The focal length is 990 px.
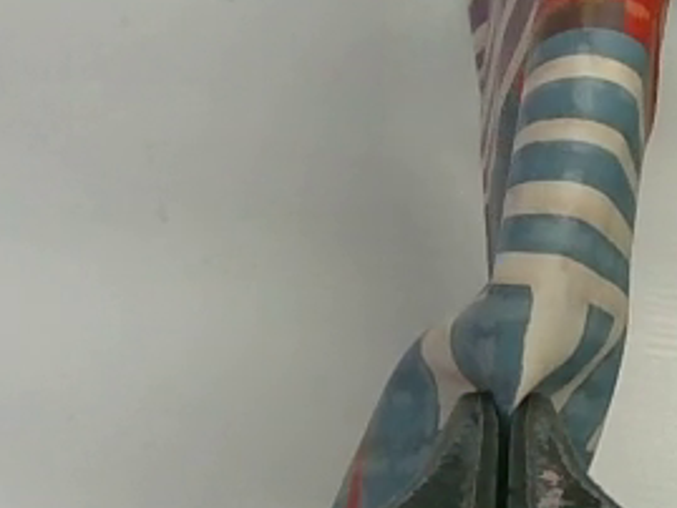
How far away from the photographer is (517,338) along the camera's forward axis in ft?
0.449

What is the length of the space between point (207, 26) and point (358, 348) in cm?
21.3

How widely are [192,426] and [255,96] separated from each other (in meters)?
0.184

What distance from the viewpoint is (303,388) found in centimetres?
50.6

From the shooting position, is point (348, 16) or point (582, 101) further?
point (348, 16)

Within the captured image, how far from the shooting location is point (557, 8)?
0.155 metres

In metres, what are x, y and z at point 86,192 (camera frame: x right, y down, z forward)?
(-0.135, -0.033, 0.572)

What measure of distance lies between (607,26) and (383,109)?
0.399 meters

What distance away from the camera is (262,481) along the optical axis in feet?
1.625

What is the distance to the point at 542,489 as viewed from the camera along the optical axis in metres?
0.099

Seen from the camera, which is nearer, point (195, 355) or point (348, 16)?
point (195, 355)

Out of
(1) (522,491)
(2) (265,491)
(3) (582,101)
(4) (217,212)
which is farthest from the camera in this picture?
(4) (217,212)

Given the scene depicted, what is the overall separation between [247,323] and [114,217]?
99mm

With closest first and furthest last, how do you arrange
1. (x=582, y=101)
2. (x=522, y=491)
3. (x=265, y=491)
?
(x=522, y=491)
(x=582, y=101)
(x=265, y=491)

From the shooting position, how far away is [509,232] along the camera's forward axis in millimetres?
147

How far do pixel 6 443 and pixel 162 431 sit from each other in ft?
0.271

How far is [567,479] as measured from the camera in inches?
4.00

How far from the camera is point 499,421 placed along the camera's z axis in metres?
0.130

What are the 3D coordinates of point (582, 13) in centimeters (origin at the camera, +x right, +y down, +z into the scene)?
(3.8, -3.8, 15.1)

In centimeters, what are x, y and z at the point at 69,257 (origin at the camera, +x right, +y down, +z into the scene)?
(-14.2, 0.3, 56.1)

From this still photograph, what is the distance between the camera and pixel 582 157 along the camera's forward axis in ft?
0.472

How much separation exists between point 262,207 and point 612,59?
1.325 feet

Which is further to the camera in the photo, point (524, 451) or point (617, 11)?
point (617, 11)
